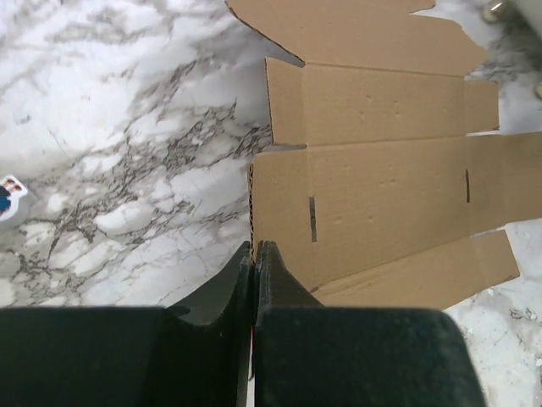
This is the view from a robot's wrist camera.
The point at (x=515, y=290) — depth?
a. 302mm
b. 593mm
a.
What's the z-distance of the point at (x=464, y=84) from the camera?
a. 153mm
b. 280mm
b.
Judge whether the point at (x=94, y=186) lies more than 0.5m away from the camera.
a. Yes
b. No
b.
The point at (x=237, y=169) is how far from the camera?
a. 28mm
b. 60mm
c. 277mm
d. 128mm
c.
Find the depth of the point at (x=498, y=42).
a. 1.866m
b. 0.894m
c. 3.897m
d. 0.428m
d.
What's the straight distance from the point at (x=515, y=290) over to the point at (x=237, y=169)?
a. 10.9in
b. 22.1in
a.
